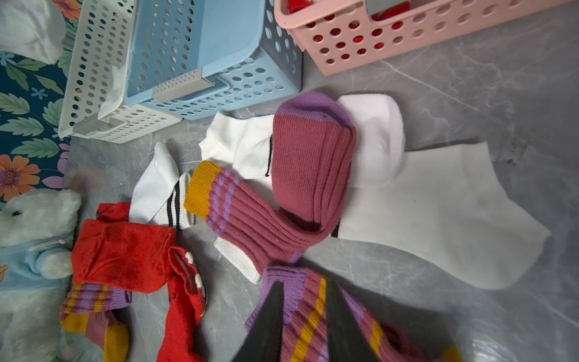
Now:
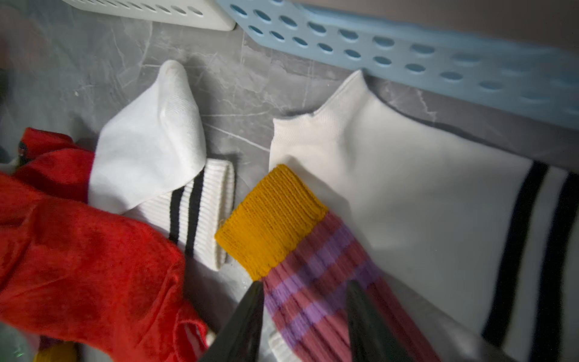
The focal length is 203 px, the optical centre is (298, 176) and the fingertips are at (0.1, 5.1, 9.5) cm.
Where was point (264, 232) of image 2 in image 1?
[200, 189]
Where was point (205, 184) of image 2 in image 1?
[180, 190]
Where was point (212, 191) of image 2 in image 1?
[182, 190]
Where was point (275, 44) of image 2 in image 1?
[194, 116]
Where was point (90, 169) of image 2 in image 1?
[129, 208]
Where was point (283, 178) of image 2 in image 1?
[204, 164]
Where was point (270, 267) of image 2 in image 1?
[208, 208]
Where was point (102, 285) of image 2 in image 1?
[137, 261]
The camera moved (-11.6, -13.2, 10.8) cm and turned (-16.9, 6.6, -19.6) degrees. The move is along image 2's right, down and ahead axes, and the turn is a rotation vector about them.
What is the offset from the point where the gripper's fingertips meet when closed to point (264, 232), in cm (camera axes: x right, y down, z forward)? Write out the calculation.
In image 1: (200, 189)
Lens distortion: small
With the camera's turn undone = (200, 189) rotated by (16.9, -6.6, 19.6) degrees = (176, 85)
Disparity in y = 85 - 232 = -147 px
Pixels from centre = 85 - 176 = -91 px
Depth = (focal length * move down - pixels from centre * move ahead) / disparity = (203 * (-13.2) - (-91) * 10.8) / (-147) = (-2679.6 - (-982.8)) / (-147) = -1696.8 / (-147) = 11.5 cm
Right of the camera ~ -1.9 cm
Down from the camera ~ 3.0 cm
From the fingertips = (right, down, depth) - fingertips = (-1.9, 3.0, 11.5) - (0.1, 5.1, 9.5) = (-2.0, -2.1, 2.0) cm
Between the fingers? no
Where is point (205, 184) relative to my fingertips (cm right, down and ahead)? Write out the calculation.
In image 1: (180, 190)
Lens distortion: small
With the camera's turn undone = (180, 190) rotated by (16.9, -6.6, 19.6) degrees = (152, 78)
Disparity in y = 78 - 184 = -106 px
Pixels from centre = 78 - 176 = -98 px
Depth = (focal length * move down - pixels from centre * move ahead) / disparity = (203 * (-13.2) - (-98) * 10.8) / (-106) = (-2679.6 - (-1058.4)) / (-106) = -1621.2 / (-106) = 15.3 cm
Right of the camera = (x - centre x) * depth / focal length = (205 - 298) * 15.3 / 203 = -7.0 cm
Down from the camera = (y - centre y) * depth / focal length = (184 - 176) * 15.3 / 203 = 0.6 cm
From the fingertips = (right, down, depth) - fingertips = (-7.0, 0.6, 15.3) - (0.1, 5.1, 9.5) = (-7.1, -4.5, 5.8) cm
Between the fingers? no
